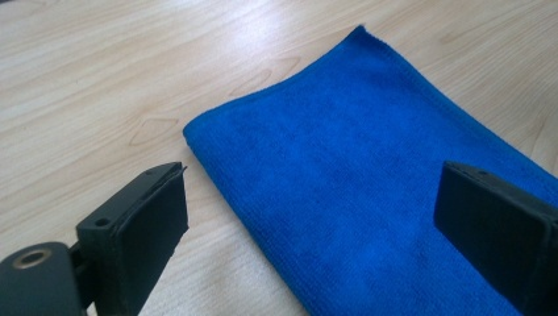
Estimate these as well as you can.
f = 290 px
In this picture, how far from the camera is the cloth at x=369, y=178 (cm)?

Roughly 16.1 centimetres

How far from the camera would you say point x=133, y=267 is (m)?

Roughly 0.064 metres

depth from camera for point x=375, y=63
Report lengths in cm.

Roughly 20.3 centimetres

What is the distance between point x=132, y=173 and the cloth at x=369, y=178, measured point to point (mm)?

Roughly 133 millimetres

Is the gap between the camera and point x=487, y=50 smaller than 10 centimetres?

No

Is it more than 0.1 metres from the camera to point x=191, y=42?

Yes

